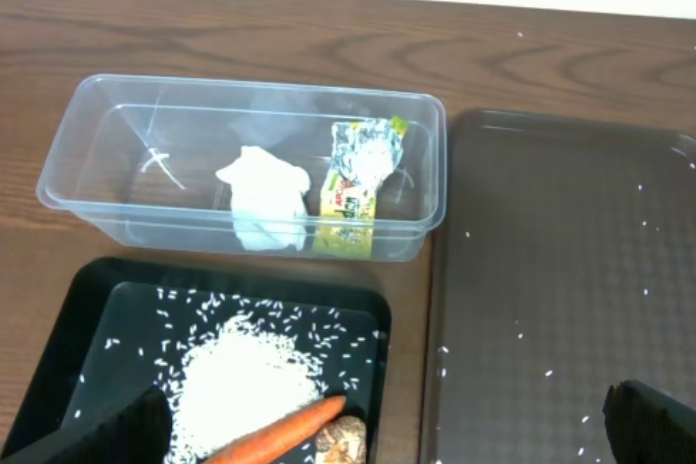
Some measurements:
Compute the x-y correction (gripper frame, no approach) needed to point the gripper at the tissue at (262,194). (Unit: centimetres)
The sideways and vertical offset from the gripper's axis to the tissue at (262,194) is 12.4 centimetres to the left and 8.2 centimetres down.
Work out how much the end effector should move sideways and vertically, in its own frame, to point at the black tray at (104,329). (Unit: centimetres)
Go 25.1 centimetres to the left and 17.3 centimetres down.
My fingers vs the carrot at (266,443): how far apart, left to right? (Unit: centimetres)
Approximately 9.5 centimetres to the left.
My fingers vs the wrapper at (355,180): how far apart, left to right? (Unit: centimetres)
Approximately 3.3 centimetres to the left.
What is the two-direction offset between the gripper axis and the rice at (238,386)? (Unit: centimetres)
The sideways and vertical offset from the gripper's axis to the rice at (238,386) is 12.8 centimetres to the left and 20.7 centimetres down.
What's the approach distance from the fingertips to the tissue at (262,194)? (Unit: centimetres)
Around 35.1 centimetres to go.
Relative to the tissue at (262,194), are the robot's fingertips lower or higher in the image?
The robot's fingertips are lower in the image.
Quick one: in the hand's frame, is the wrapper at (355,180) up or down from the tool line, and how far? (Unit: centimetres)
For the arm to point straight at the wrapper at (355,180), its up/down shift in the gripper's own frame is 6.3 centimetres down.
